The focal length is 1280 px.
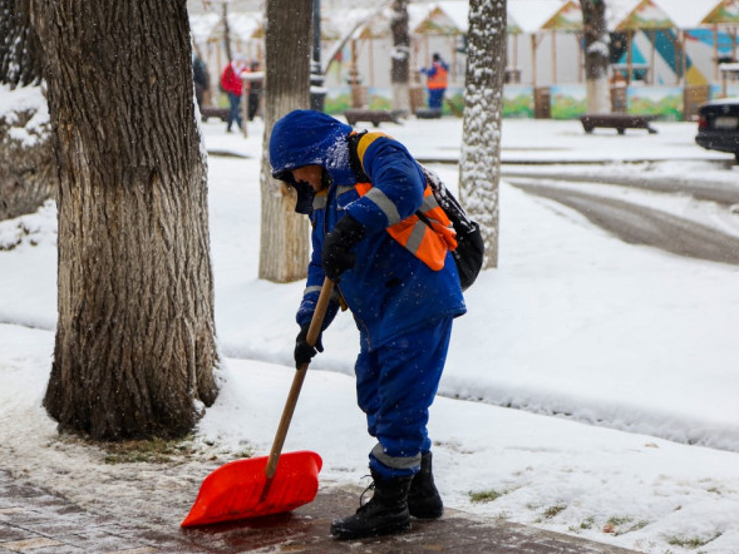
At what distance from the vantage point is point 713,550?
4.33 meters

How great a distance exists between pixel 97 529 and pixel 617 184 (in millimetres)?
12683

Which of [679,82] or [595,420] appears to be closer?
[595,420]

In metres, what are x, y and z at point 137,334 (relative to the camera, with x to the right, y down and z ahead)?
(-1.07, 0.26, 5.87)

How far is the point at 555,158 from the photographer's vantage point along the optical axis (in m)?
20.3

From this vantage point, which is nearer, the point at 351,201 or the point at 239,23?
the point at 351,201

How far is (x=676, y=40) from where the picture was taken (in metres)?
32.9

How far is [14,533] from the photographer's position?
14.6ft

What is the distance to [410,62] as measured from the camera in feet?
132

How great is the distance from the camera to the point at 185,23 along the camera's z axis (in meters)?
5.97

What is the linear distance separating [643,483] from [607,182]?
1210cm

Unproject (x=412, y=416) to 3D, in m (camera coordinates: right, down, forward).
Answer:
(0.15, 0.50, 4.52)

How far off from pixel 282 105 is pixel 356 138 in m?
5.45

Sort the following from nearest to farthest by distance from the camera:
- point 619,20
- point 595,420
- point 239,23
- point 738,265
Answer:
point 595,420
point 738,265
point 619,20
point 239,23

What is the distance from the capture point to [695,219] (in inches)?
520

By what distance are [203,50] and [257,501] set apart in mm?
37521

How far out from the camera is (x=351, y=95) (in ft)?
119

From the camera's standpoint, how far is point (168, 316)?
234 inches

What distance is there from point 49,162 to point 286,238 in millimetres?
2522

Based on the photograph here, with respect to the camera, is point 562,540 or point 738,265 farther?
point 738,265

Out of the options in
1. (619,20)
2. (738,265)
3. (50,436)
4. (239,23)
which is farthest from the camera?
(239,23)

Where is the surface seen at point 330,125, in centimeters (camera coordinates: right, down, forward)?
(-14, -55, 463)

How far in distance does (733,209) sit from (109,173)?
946 centimetres
